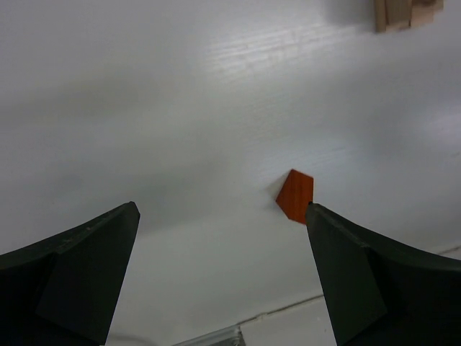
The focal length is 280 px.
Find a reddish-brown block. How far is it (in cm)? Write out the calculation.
Location: (295, 196)
Endpoints: (281, 191), (310, 201)
Size in pixels = √((310 - 281)² + (201 - 191)²) = 31 px
Actual size ≈ 3.2 cm
Distance from the camera = focal length × actual size / size in pixels = 280 × 3.2 / 31 = 28.9 cm
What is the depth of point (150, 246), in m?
0.304
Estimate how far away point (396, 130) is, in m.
0.314
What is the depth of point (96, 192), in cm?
27.5
